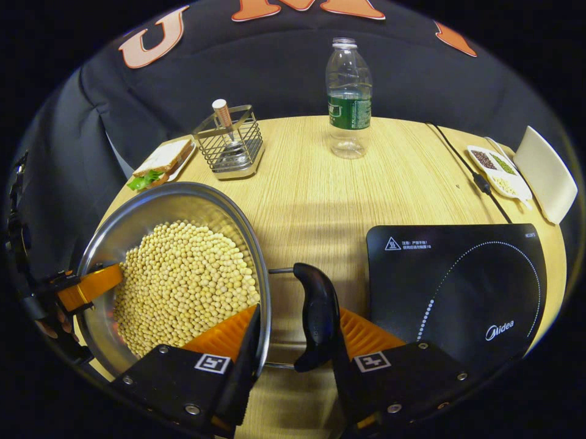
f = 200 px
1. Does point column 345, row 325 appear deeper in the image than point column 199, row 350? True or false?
True.
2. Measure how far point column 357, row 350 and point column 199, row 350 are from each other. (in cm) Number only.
7.6
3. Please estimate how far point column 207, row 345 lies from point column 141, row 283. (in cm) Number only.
18.4
